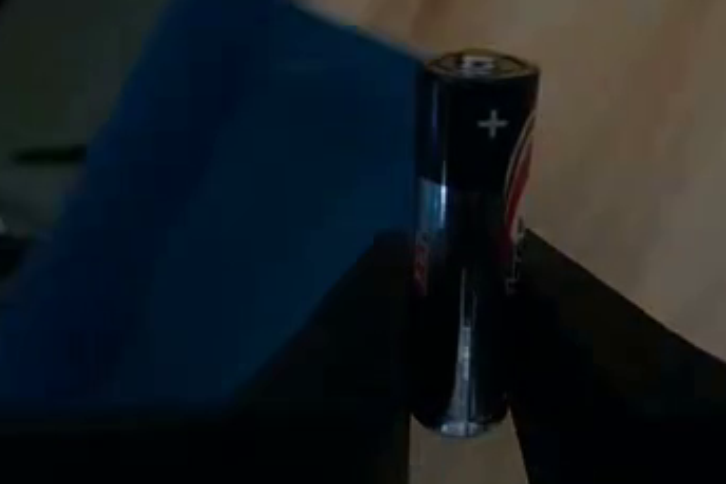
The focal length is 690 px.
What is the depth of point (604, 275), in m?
0.24
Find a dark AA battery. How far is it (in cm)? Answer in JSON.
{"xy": [478, 83], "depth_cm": 7.3}
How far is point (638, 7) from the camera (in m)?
0.26
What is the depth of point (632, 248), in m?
0.24
